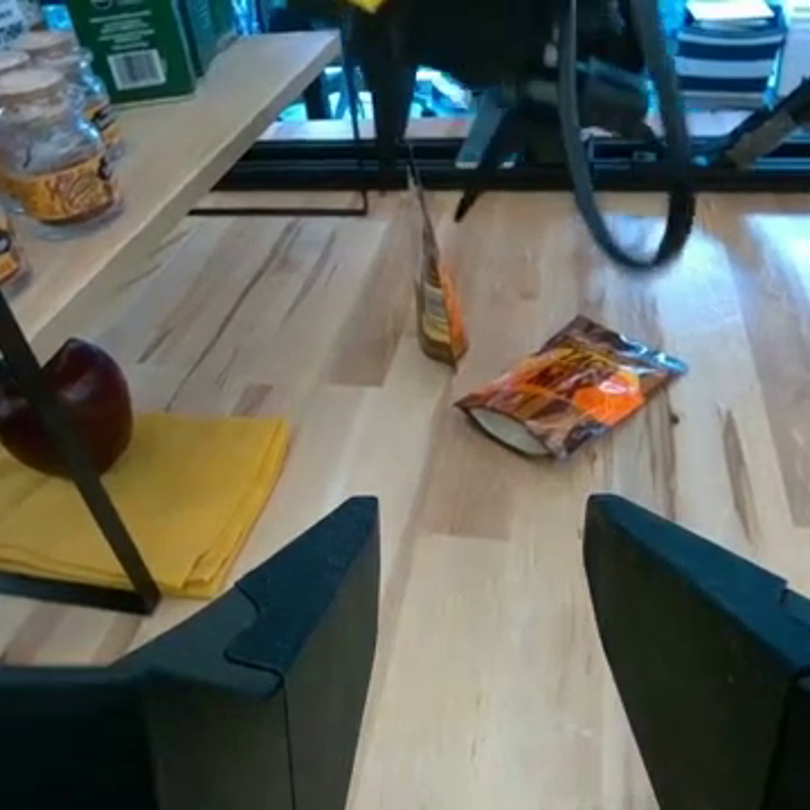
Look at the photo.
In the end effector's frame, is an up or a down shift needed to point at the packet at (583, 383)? down
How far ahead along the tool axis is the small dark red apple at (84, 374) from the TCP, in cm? 25.9 cm
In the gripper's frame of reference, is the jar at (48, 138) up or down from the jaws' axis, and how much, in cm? 6.0 cm up
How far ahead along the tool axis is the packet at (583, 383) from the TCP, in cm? 29.7 cm
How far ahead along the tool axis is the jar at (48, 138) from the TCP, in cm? 20.7 cm
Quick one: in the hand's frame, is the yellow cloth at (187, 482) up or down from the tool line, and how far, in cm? 11.3 cm down
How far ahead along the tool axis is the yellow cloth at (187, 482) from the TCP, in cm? 25.8 cm
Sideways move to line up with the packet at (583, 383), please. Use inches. 3.6 in right
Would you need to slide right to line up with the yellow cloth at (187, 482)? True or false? false
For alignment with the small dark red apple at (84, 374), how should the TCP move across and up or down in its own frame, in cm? 17.4 cm left, 5.3 cm down
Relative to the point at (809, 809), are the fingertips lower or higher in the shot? higher
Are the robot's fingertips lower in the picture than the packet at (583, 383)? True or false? true
